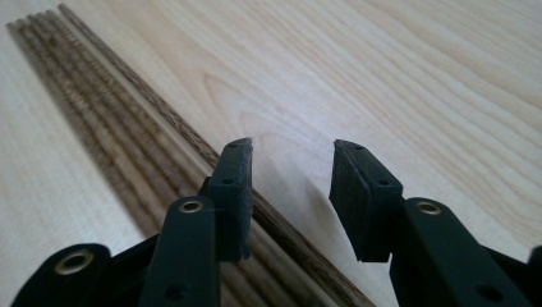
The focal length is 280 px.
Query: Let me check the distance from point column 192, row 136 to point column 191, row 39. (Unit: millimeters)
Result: 64 millimeters
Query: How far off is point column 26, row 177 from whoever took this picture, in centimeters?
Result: 11.8 centimeters
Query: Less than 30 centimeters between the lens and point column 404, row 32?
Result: yes
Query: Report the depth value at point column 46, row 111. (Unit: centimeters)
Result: 13.3 centimeters
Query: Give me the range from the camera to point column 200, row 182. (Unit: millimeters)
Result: 116 millimeters
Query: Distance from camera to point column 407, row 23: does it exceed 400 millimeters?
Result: no
